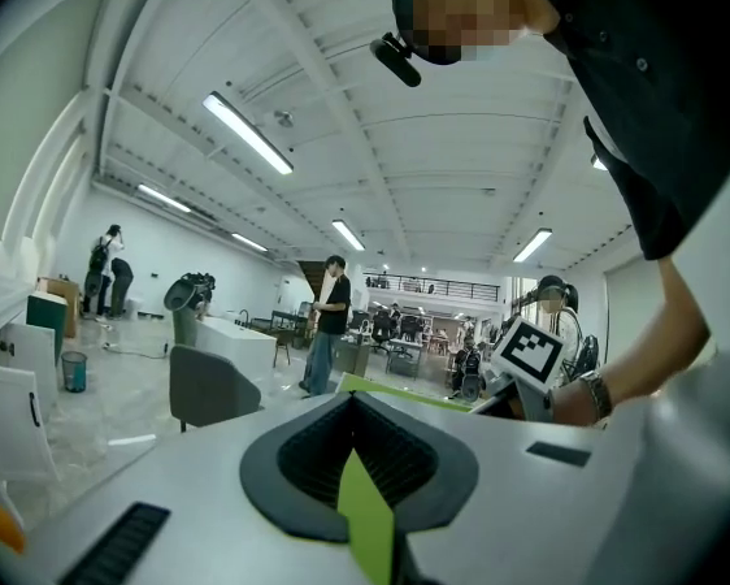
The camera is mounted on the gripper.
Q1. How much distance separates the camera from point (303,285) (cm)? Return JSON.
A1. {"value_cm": 477.6}

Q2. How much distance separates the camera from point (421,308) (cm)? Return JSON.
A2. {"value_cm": 468.8}

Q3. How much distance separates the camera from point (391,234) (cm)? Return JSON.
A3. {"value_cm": 393.5}

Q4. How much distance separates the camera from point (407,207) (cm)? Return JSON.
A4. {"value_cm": 288.7}

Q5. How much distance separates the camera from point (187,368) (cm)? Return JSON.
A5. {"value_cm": 56.3}

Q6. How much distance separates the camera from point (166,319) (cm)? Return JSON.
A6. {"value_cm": 324.7}

